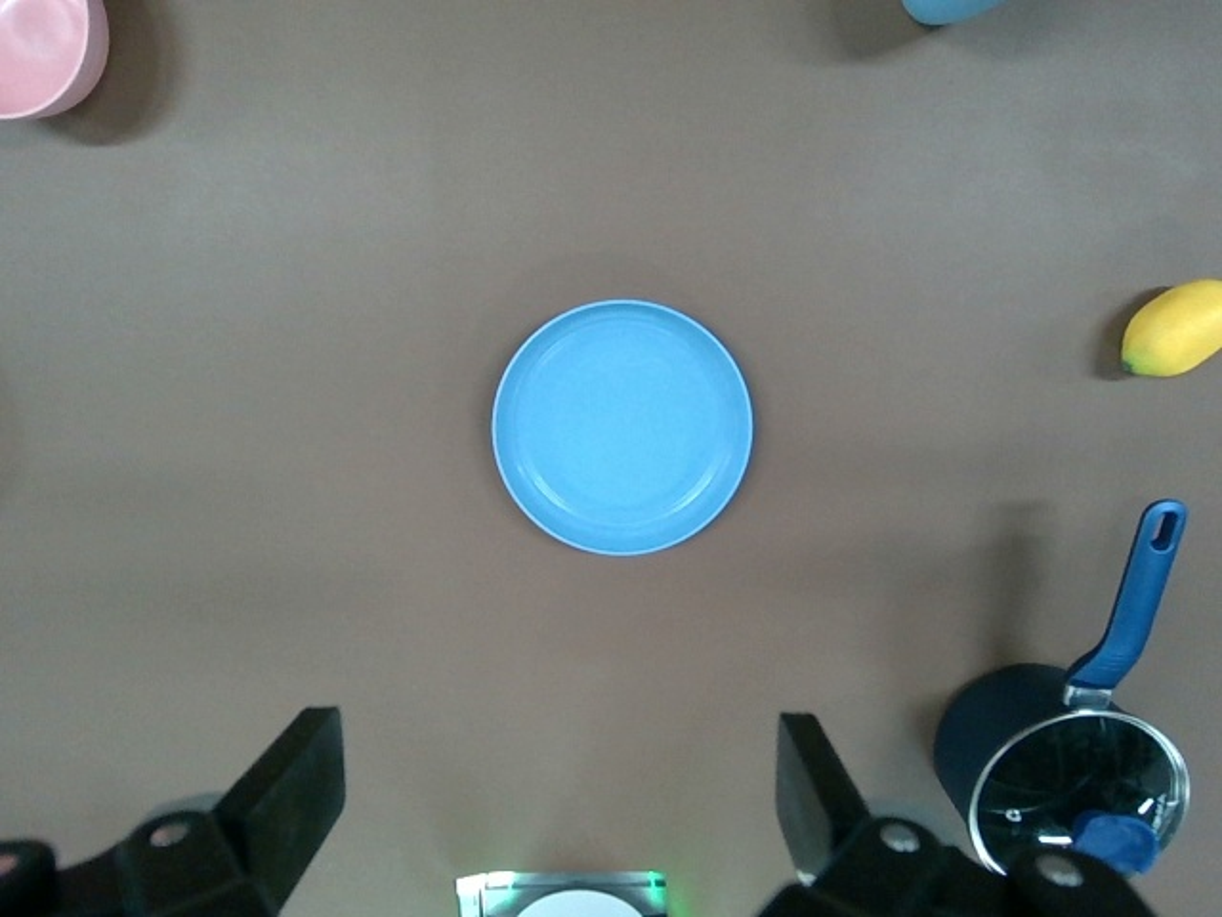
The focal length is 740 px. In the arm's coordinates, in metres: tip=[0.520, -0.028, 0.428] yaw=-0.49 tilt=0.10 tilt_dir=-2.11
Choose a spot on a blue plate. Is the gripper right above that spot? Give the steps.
Blue plate: at (621, 411)
Spot straight below the gripper: (598, 423)
Offset right in the image: about 0.018 m
Offset up in the image: about 0.009 m
Image right, in the arm's axes = (cos(yaw), sin(yaw)) = (cos(-0.49), sin(-0.49)) = (0.882, -0.471)
Image up, in the arm's axes = (-sin(yaw), cos(yaw)) = (0.471, 0.882)
Move = offset right * image right + offset up * image up = 0.018 * (0.882, -0.471) + 0.009 * (0.471, 0.882) = (0.020, -0.001) m
Target = tip + move = (0.520, -0.028) + (0.020, -0.001) = (0.540, -0.029) m
Length of the move = sqrt(0.020^2 + (-0.001)^2) = 0.02002 m
Lined up (within 0.02 m)? 0.02002 >= 0.02, so no
